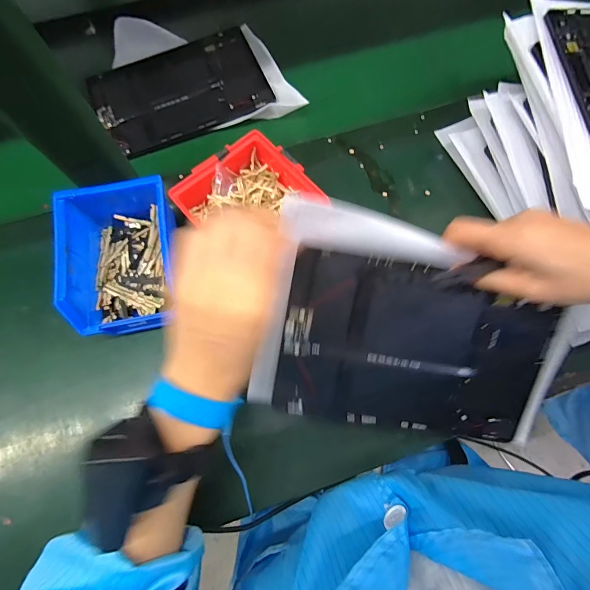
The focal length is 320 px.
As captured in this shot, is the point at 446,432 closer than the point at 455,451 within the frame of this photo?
Yes

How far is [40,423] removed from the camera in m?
0.332

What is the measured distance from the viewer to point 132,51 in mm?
469

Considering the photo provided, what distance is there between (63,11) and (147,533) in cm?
100.7

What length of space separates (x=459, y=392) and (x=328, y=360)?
13.0 cm

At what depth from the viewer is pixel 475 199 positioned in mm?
408

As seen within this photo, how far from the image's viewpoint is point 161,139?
0.428 m

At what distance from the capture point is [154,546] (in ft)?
0.706

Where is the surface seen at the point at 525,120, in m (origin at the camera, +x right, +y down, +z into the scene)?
(0.256, -0.194, 0.361)

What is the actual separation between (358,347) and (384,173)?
0.806 ft

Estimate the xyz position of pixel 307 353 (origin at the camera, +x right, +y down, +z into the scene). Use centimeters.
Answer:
(1.1, 5.2, 29.0)

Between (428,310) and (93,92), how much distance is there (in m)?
0.528

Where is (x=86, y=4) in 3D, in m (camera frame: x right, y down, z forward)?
(-0.459, -0.641, 0.716)

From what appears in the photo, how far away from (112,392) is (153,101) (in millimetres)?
386

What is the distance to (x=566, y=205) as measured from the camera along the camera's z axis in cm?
32.7

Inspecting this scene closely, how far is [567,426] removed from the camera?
26.00 inches

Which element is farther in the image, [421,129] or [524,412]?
[421,129]

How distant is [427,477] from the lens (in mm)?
285

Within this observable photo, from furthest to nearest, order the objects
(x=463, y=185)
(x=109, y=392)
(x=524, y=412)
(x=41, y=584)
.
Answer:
1. (x=463, y=185)
2. (x=109, y=392)
3. (x=524, y=412)
4. (x=41, y=584)

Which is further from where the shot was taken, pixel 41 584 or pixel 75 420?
pixel 75 420

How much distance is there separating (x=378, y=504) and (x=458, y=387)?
0.128 meters

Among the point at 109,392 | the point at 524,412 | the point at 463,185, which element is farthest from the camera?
the point at 463,185

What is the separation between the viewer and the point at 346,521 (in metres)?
0.250
